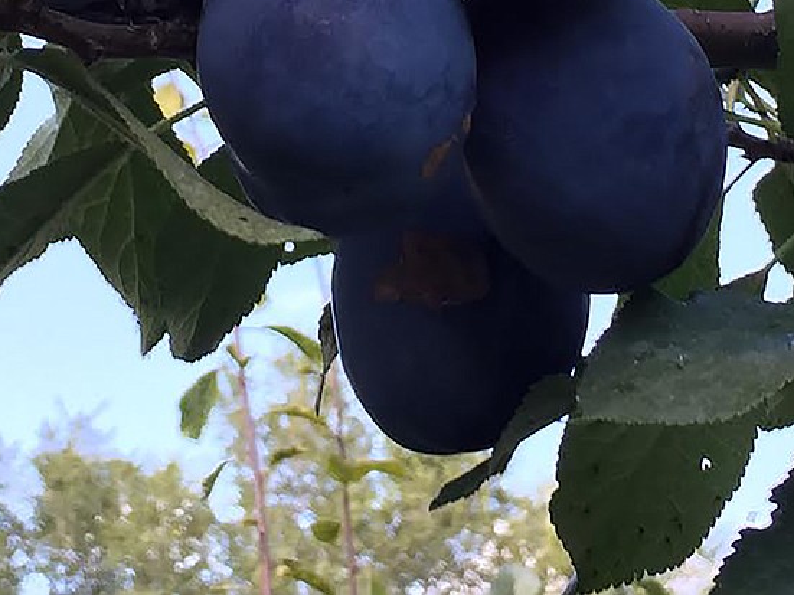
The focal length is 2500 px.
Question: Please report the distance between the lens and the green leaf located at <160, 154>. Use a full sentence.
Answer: The camera is separated from the green leaf located at <160, 154> by 0.396 meters.

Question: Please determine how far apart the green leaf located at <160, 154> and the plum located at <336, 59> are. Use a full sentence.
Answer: Going straight from the green leaf located at <160, 154> to the plum located at <336, 59> covers 0.059 meters.

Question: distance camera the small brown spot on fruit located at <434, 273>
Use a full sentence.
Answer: From the lens, the small brown spot on fruit located at <434, 273> is about 0.412 meters away.

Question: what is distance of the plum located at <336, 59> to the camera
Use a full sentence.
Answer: The z-distance from the camera to the plum located at <336, 59> is 0.347 meters.

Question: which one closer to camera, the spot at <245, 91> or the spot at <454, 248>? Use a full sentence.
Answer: Of the spot at <245, 91> and the spot at <454, 248>, the one in front from the camera's view is the spot at <245, 91>.

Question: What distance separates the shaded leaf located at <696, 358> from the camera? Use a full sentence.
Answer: The shaded leaf located at <696, 358> appears at a camera distance of 0.378 meters.

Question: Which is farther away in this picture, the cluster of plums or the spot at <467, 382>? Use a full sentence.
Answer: Between the cluster of plums and the spot at <467, 382>, the greater distance from the camera belongs to the spot at <467, 382>.

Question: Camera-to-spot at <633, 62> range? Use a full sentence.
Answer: The photo places the spot at <633, 62> at a depth of 0.383 meters.

